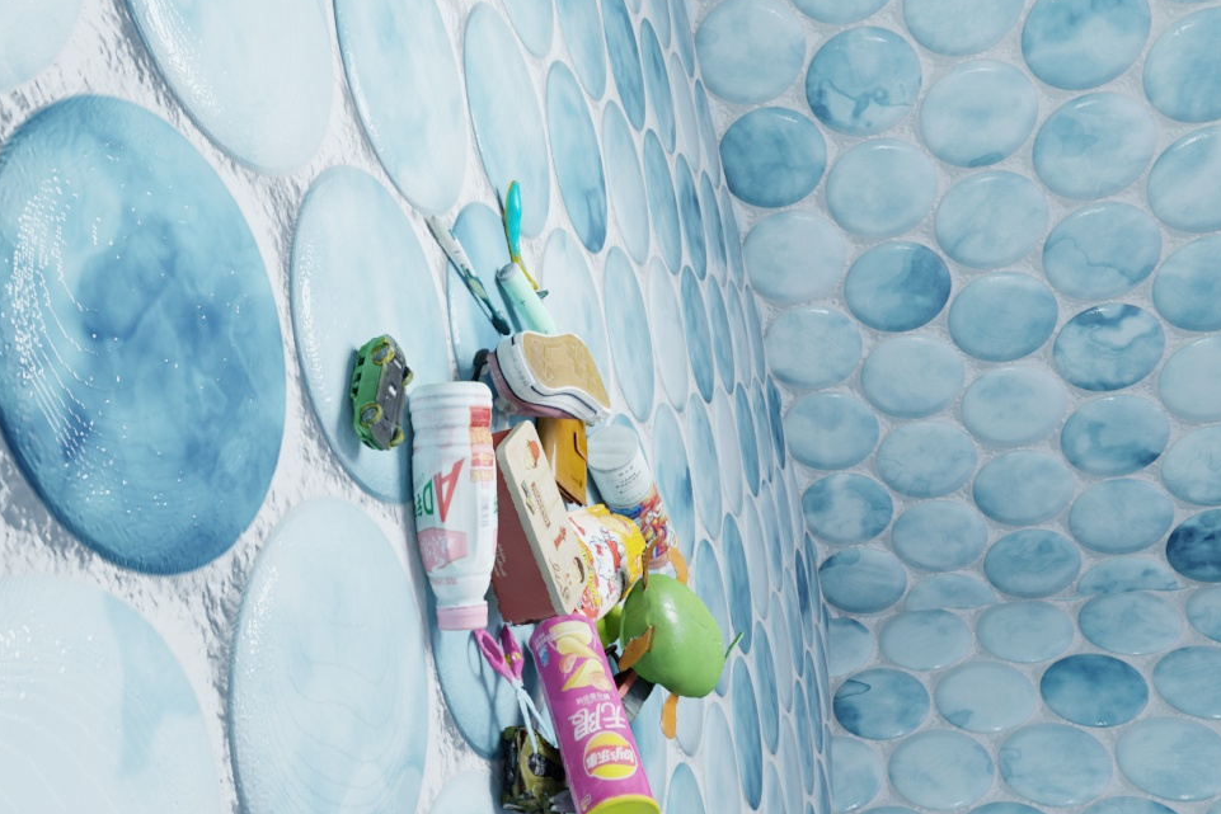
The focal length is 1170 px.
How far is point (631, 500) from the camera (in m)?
1.43
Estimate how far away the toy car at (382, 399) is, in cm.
87.0
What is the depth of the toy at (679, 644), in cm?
129.9
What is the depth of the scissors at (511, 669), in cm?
102.3
